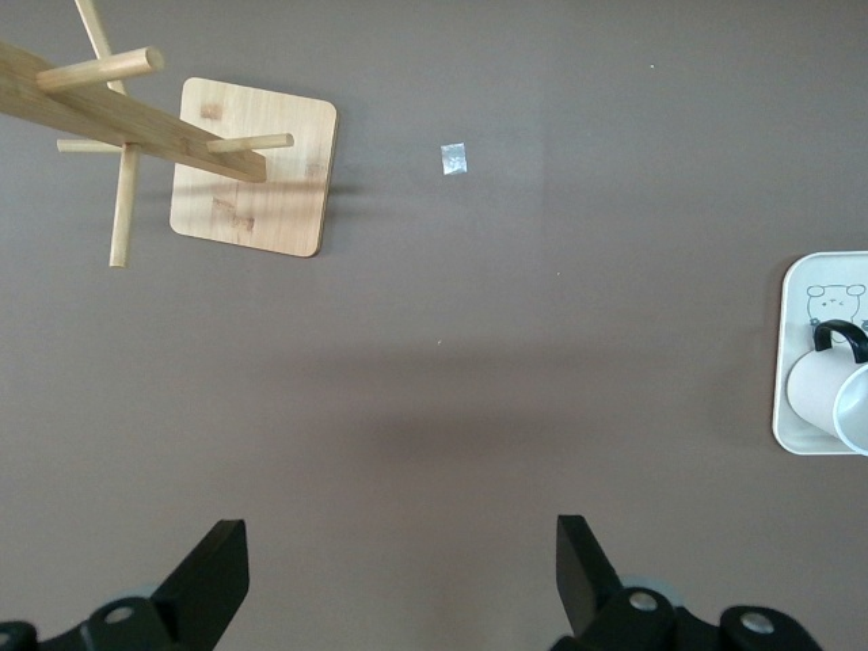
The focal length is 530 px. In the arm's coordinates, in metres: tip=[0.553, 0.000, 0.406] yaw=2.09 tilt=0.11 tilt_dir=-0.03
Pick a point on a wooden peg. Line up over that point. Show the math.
Wooden peg: at (140, 61)
Where the gripper would land: (450, 321)
Error right in the image ~ -0.119 m
Error up in the image ~ 0.166 m
Image right, in the arm's axes = (cos(yaw), sin(yaw)) = (cos(2.09), sin(2.09)) = (-0.496, 0.868)
Image up, in the arm's axes = (-sin(yaw), cos(yaw)) = (-0.868, -0.496)
Move = error right * image right + error up * image up = -0.119 * (-0.496, 0.868) + 0.166 * (-0.868, -0.496) = (-0.085, -0.186) m
Target = tip + move = (0.553, 0.000) + (-0.085, -0.186) = (0.468, -0.186) m
Length of the move = sqrt((-0.085)**2 + (-0.186)**2) = 0.205 m
Lined up before the move (within 0.02 m)? 0.205 >= 0.02, so no
